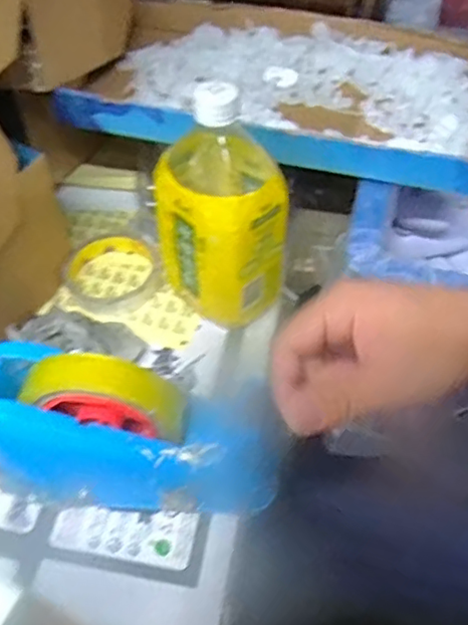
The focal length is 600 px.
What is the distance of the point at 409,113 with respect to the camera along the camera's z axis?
54.6 cm

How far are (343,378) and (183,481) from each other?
0.488 feet

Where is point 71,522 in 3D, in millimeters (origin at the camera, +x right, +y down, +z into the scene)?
(-116, 149, 418)

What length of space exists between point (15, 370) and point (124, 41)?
13.79 inches

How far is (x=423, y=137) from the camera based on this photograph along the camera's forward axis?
52.2 cm

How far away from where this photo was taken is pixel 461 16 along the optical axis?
1030 millimetres

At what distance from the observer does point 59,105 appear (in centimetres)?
51.8

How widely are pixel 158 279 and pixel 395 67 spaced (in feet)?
0.99

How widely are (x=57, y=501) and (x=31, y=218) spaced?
0.23 meters

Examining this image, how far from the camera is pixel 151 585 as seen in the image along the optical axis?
1.291 ft

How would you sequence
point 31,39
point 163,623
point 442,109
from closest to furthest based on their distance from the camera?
point 163,623 < point 31,39 < point 442,109

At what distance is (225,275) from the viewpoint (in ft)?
1.53

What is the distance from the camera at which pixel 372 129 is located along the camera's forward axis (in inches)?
21.05

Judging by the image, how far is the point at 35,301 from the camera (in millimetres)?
531

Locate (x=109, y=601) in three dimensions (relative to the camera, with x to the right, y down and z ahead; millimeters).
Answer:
(-82, 192, 387)

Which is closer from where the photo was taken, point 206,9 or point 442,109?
point 442,109

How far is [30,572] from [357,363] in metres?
0.27

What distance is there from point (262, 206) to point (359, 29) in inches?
10.92

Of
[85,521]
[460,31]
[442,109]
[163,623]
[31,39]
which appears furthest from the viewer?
[460,31]

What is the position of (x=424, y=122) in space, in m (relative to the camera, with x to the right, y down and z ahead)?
(0.166, -0.166, 0.535)

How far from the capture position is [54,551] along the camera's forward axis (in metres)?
0.40

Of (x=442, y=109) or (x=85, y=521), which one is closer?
(x=85, y=521)

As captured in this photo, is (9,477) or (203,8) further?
(203,8)
